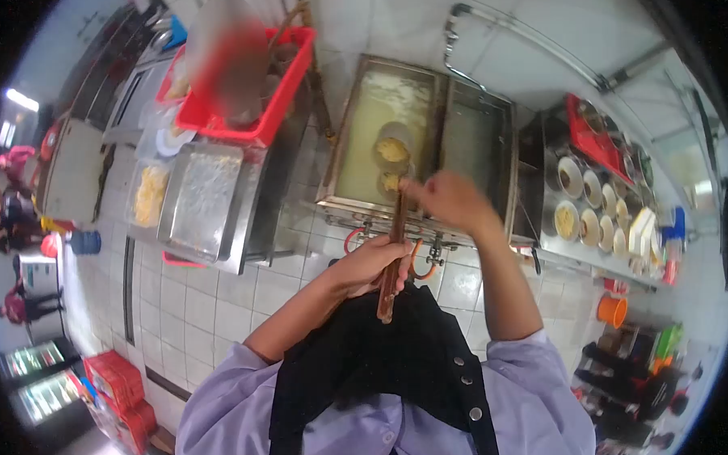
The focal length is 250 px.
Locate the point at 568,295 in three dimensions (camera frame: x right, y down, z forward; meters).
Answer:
(1.610, 0.522, 1.404)

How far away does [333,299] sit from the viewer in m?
0.372

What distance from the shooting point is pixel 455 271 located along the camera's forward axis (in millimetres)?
1550

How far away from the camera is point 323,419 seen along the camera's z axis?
0.589 feet

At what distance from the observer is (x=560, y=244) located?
73.7 cm

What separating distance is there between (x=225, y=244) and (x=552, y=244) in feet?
3.795

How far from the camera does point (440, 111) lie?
0.779 metres

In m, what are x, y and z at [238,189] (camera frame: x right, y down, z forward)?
(-0.395, -0.122, 0.708)

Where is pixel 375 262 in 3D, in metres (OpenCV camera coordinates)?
(0.018, 0.052, 0.372)

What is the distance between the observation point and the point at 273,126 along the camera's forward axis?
69.5cm

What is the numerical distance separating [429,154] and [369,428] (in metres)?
0.753

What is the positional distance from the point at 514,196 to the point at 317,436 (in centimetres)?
88.9

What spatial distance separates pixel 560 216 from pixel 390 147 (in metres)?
0.698

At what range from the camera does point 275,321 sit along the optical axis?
1.231 feet

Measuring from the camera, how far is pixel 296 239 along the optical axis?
1553 millimetres

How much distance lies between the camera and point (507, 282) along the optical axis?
1.032 ft
